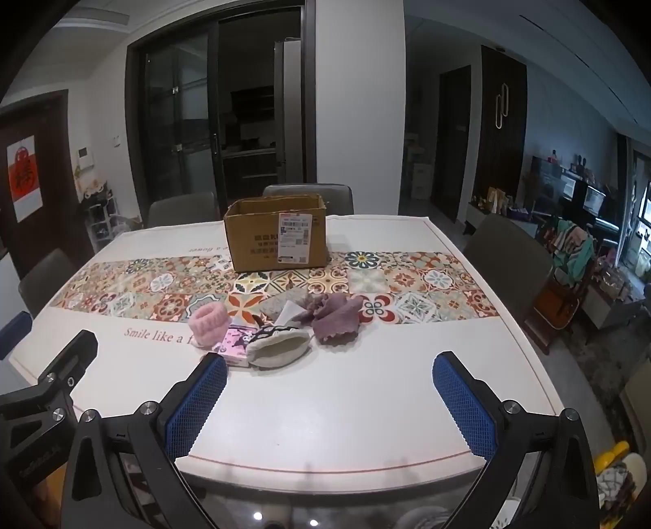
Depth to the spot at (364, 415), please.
30.7cm
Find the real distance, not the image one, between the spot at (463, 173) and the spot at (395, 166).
159.4cm
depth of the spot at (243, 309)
49.0cm
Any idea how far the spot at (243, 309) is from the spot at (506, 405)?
48.9cm
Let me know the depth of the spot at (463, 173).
251.6cm
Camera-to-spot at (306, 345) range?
39.6cm
